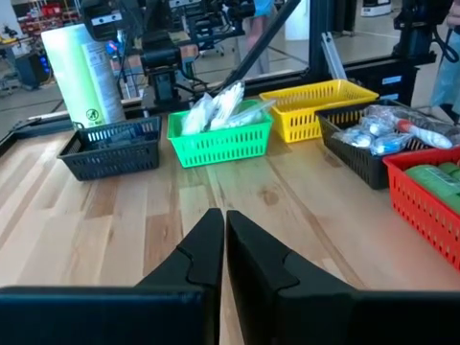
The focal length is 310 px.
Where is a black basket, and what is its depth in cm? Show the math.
Position in the image: (92, 163)
Opposite edges: (62, 159), (158, 141)
Apparent size = sqrt((158 - 62)^2 + (159 - 141)^2) = 98 px
Real size: about 14.4 cm
Depth = focal length * real size / apparent size = 310 * 14.4 / 98 = 45.6 cm
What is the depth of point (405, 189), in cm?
28.2
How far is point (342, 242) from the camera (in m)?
0.295
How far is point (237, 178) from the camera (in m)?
0.426
